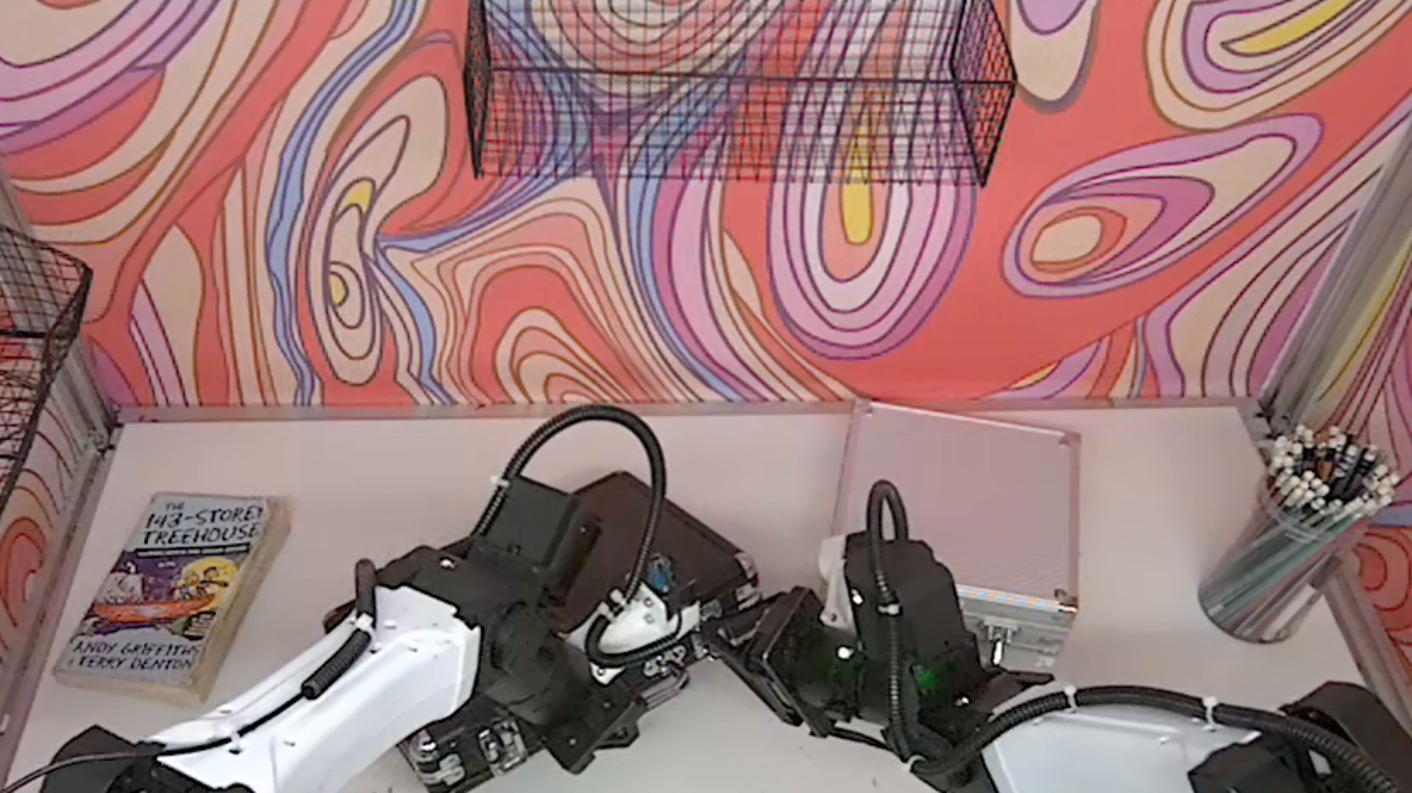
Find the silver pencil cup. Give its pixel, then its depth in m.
(1321, 488), 0.928 m
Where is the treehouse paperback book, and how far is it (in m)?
(182, 586), 1.054 m
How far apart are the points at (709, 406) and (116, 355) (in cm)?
57.9
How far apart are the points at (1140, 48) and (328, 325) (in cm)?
74.5
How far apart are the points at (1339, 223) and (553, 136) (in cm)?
69.9
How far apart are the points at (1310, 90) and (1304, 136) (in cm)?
4.1
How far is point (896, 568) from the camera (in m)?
0.758
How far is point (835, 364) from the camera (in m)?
1.230
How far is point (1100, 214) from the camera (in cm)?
110.6
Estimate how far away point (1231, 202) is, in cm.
109.8
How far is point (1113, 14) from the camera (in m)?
0.968
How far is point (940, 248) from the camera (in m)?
1.133
